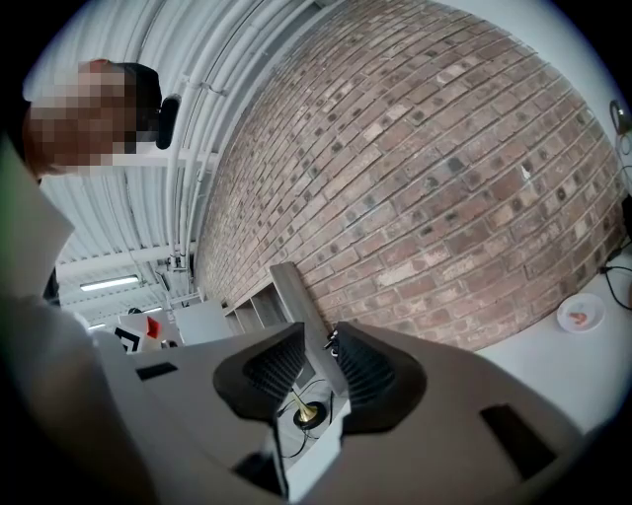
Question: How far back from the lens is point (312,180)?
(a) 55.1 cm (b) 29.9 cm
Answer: (a)

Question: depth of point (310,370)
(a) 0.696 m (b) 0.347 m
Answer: (a)

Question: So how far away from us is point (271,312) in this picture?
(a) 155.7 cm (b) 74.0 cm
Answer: (b)

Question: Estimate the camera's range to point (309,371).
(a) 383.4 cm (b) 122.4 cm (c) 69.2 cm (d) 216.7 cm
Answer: (c)

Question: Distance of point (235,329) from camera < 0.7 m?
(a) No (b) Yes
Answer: (a)

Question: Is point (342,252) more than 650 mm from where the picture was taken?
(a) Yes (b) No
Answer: (b)

